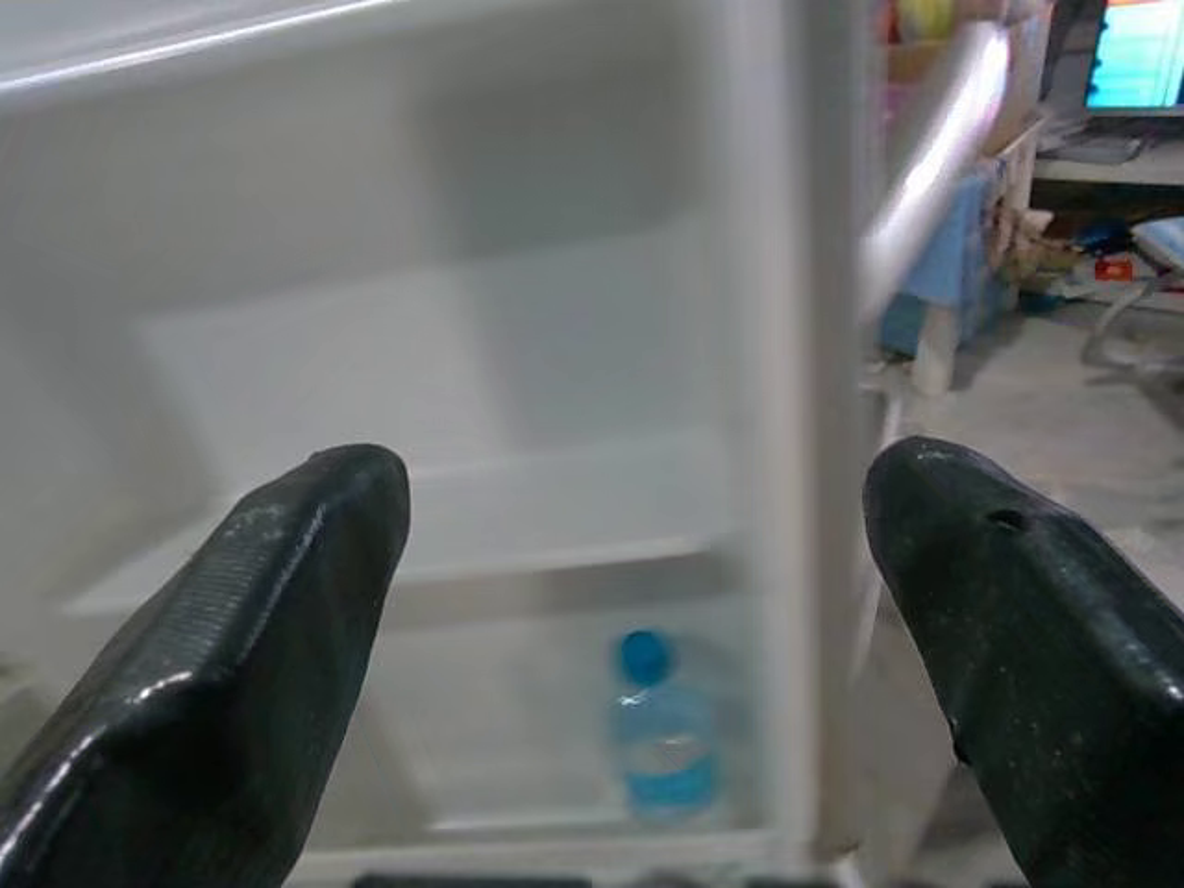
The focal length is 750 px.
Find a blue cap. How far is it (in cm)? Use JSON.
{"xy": [648, 655], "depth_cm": 42.1}
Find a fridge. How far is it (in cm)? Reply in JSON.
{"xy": [615, 337], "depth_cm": 33.5}
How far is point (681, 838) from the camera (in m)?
0.462
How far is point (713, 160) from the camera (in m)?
0.257
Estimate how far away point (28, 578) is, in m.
0.338
